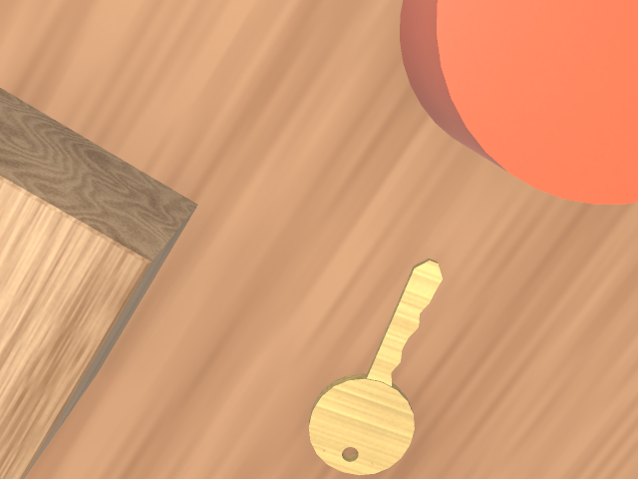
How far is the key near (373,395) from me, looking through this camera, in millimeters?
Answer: ~173 mm.
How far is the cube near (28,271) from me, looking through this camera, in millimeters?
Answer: ~119 mm.
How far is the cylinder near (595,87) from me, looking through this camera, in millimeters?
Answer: ~109 mm.
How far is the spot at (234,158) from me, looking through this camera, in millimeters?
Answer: ~162 mm.
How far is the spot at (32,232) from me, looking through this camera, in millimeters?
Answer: ~117 mm.
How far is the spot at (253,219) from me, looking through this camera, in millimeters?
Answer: ~166 mm.
